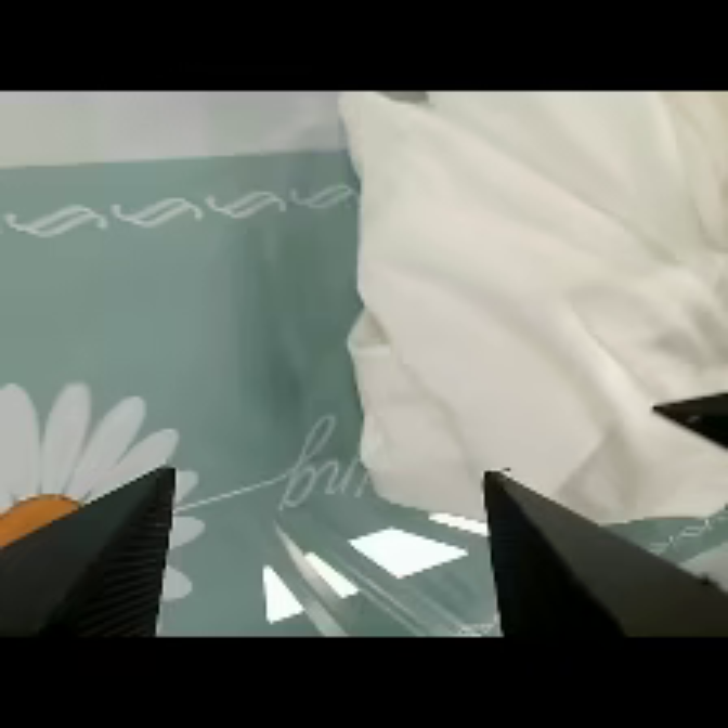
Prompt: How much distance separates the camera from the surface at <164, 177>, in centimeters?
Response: 28.0 cm

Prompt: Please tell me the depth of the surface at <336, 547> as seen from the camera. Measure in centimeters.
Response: 34.4 cm

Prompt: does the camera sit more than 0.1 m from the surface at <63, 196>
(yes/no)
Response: yes

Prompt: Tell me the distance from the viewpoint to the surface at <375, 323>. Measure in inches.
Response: 13.3 in

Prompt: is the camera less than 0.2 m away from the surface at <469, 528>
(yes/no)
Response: no

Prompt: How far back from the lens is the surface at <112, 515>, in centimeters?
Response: 10.0 cm

